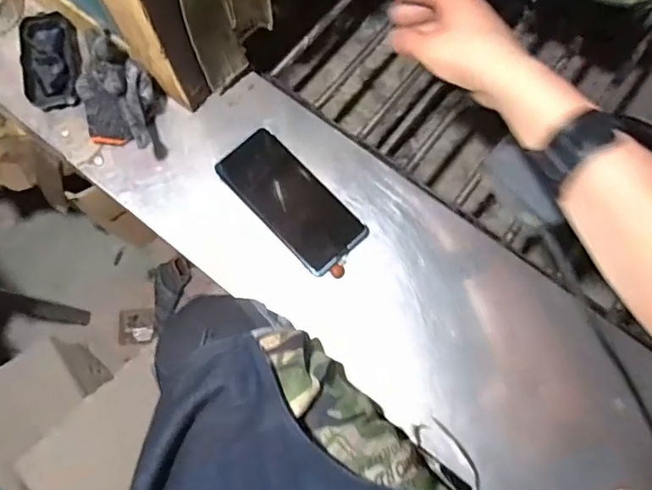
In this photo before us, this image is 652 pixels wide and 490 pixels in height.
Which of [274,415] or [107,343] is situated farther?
[107,343]

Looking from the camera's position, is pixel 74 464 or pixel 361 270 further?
pixel 74 464

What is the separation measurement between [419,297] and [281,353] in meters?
0.161

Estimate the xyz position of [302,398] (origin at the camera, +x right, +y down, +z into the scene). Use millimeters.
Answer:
(-18, 118, 404)

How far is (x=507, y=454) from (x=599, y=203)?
9.87 inches

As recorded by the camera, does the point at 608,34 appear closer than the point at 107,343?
Yes

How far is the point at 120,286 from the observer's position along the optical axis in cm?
120.7

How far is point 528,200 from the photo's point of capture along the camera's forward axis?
15.46 inches

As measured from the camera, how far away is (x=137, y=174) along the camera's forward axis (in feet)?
1.845

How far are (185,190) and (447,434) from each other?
13.90 inches

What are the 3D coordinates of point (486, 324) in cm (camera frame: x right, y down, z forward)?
(15.8, 7.8, 51.9)

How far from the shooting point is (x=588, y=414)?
0.494 metres

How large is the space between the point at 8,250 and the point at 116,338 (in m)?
0.338

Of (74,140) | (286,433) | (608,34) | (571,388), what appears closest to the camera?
(286,433)

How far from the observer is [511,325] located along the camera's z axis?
1.694 ft

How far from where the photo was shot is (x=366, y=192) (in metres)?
0.551

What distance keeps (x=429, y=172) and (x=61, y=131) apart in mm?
450

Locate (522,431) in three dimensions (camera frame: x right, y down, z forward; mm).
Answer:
(184, 175, 495)

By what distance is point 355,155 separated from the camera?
0.566 metres

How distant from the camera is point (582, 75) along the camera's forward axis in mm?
766

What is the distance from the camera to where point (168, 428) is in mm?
406

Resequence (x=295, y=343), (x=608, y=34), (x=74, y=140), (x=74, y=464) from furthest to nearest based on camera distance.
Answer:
1. (x=74, y=464)
2. (x=608, y=34)
3. (x=74, y=140)
4. (x=295, y=343)

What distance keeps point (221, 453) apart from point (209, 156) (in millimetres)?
306
